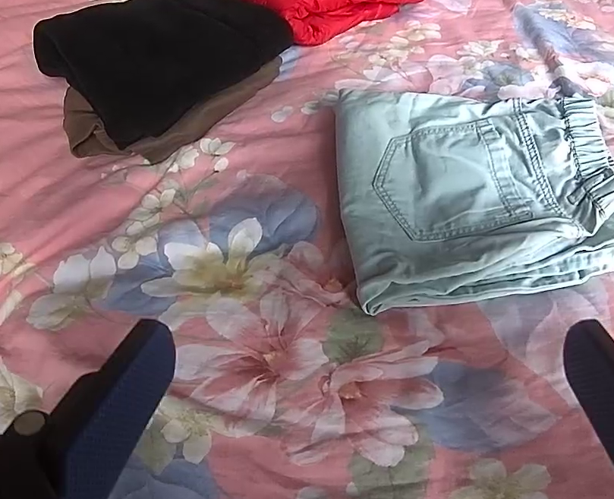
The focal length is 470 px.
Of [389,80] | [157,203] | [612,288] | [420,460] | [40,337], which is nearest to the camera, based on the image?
[420,460]

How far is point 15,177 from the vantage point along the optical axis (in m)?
0.436

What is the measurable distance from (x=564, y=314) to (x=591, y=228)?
7.2 centimetres

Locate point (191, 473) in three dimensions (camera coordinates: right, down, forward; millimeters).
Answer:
(-74, 138, 257)

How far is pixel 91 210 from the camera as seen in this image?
16.11 inches

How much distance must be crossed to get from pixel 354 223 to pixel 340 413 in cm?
13.5

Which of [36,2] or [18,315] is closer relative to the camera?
[18,315]

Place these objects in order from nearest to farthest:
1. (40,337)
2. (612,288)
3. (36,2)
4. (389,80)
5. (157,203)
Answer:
1. (612,288)
2. (40,337)
3. (157,203)
4. (389,80)
5. (36,2)

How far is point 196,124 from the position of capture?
465mm

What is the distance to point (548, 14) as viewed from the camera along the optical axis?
52.6 cm

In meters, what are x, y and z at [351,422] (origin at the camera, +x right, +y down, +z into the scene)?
(0.024, 0.105, 0.267)

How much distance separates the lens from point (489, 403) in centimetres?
25.9

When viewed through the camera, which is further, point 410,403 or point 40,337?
point 40,337

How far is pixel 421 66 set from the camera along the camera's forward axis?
1.609 ft

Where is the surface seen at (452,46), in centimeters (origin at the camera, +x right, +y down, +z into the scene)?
(17.4, -24.5, 50.6)

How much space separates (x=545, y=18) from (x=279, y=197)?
462mm

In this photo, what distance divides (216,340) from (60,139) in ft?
1.125

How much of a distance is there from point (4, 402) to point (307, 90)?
1.379 feet

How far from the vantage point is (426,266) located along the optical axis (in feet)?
0.985

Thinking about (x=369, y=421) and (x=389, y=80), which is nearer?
(x=369, y=421)

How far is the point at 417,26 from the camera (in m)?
0.548

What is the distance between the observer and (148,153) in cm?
45.7

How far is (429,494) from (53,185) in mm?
443
